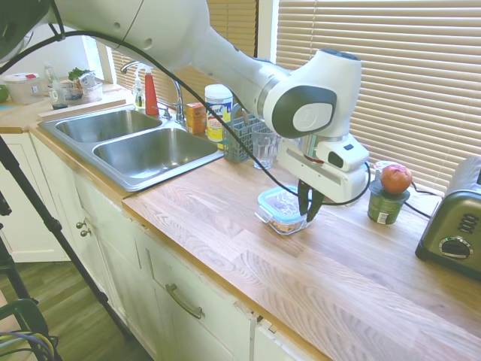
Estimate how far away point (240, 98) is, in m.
0.515
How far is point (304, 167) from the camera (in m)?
0.590
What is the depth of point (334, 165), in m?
0.506
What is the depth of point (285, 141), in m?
0.613
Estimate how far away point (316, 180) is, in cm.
57.3
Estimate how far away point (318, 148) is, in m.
0.513
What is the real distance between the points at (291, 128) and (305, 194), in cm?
22.5
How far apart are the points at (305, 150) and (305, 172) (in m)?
0.070
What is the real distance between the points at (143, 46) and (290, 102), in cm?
20.9
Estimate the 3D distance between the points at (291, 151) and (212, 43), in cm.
27.2
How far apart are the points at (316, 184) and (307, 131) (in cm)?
16.1
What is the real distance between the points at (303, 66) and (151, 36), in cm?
24.1
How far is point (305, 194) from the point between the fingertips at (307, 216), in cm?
6.2
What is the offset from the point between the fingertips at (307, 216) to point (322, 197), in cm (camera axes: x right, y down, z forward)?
2.0, -4.5, -4.9
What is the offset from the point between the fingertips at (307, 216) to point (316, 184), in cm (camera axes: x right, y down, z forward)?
-0.1, -7.2, -8.2
